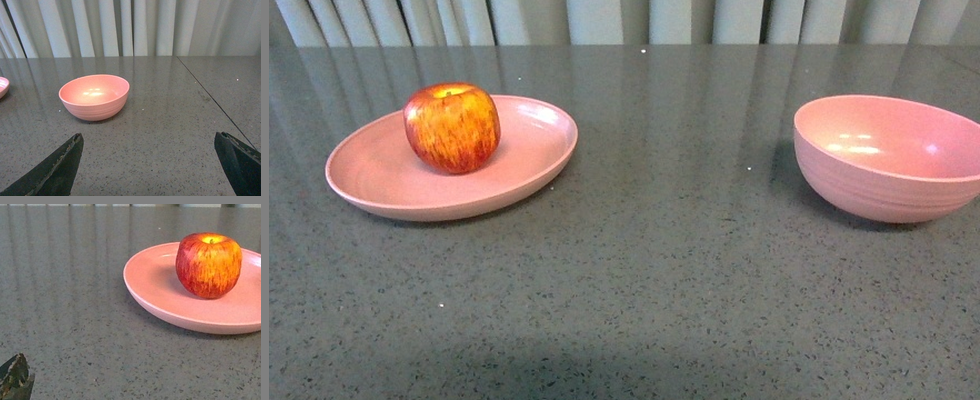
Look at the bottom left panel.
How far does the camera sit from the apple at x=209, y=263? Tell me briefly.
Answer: The apple at x=209, y=263 lies at roughly 12.5 in from the camera.
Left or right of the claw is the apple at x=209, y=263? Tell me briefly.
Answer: Measured against the claw, the apple at x=209, y=263 lies right.
